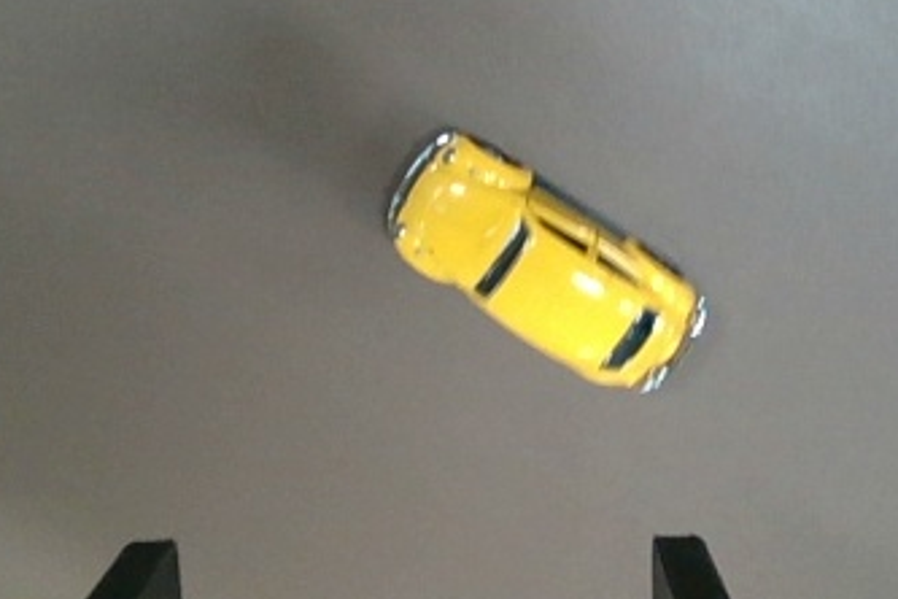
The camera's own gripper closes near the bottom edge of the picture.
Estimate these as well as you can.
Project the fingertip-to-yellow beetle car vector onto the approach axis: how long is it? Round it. Approx. 18 centimetres
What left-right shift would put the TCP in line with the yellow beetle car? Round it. Right by 1 centimetre
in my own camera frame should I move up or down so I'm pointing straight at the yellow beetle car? Up
